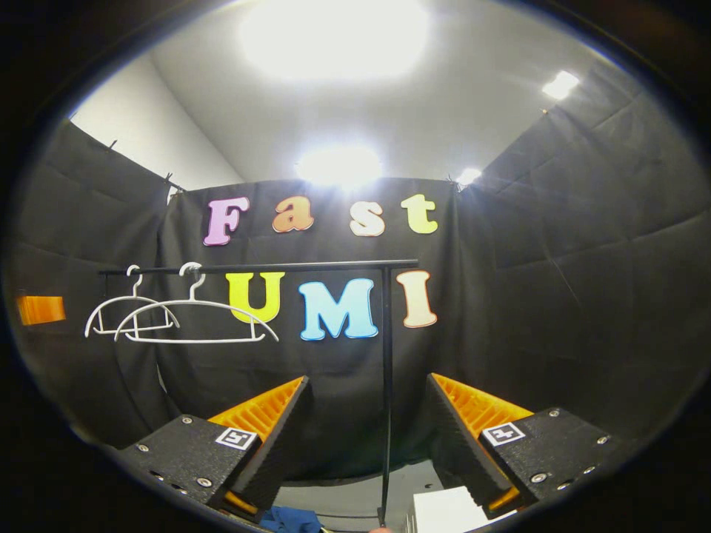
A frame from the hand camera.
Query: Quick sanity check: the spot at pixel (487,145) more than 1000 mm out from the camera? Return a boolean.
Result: True
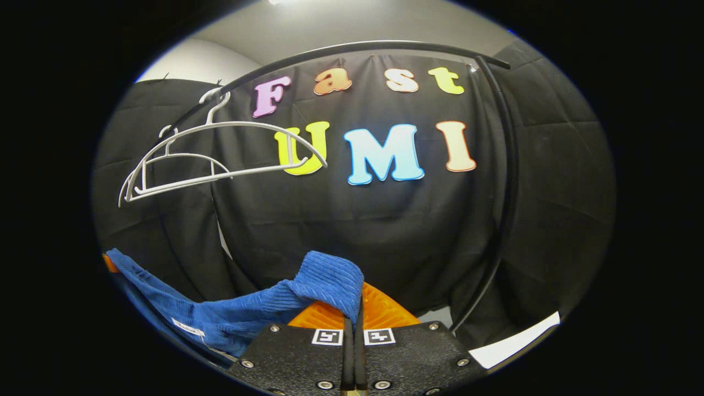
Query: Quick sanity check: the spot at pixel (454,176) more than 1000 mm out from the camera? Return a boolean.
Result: False
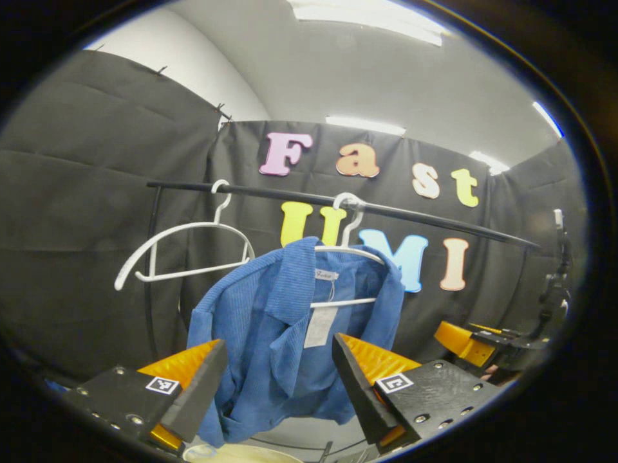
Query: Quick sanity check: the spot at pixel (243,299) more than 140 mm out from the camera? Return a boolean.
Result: True
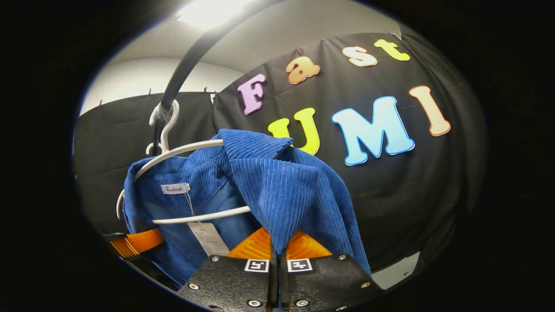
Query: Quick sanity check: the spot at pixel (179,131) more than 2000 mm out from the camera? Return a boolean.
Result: False
